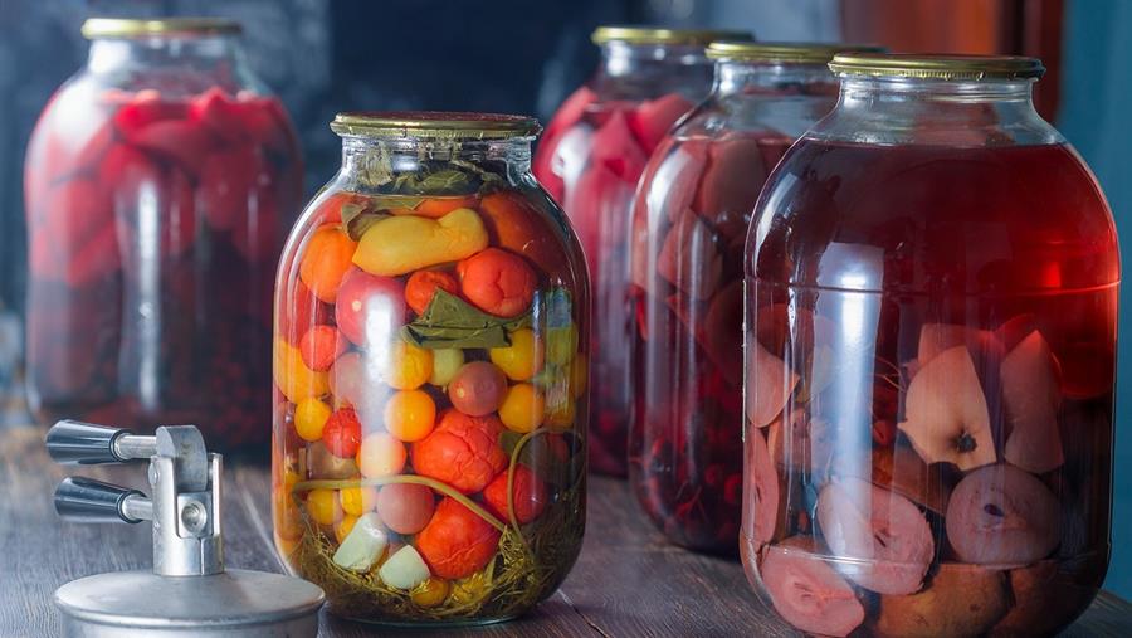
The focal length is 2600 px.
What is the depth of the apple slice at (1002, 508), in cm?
97.2
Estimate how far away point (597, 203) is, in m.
1.330
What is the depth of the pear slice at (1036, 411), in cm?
97.5
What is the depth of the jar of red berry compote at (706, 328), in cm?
115.5
